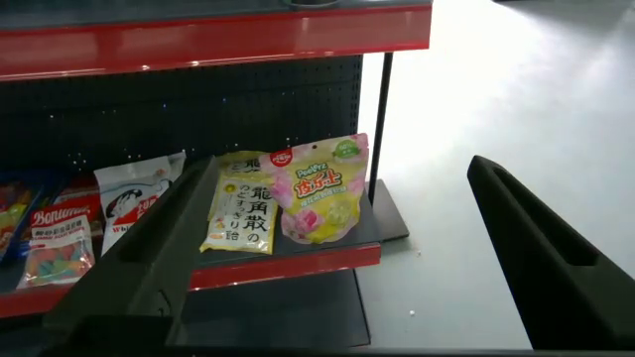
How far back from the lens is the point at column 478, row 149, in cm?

Roughly 146.2 cm.

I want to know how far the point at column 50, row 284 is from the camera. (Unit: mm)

Roughly 561 mm.

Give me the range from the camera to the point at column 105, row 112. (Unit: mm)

660 mm from the camera.

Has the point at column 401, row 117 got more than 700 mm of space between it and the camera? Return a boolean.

True

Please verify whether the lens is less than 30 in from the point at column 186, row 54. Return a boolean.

True

